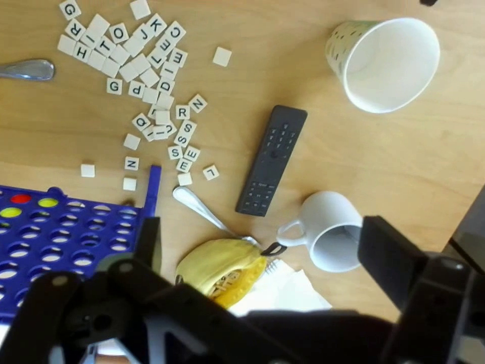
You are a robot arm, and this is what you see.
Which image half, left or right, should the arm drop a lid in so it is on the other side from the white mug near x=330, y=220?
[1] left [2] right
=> [1] left
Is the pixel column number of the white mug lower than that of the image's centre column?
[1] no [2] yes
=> [1] no
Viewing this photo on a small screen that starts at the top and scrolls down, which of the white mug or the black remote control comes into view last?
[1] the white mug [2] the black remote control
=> [1] the white mug
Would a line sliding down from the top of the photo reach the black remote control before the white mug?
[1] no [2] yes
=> [2] yes
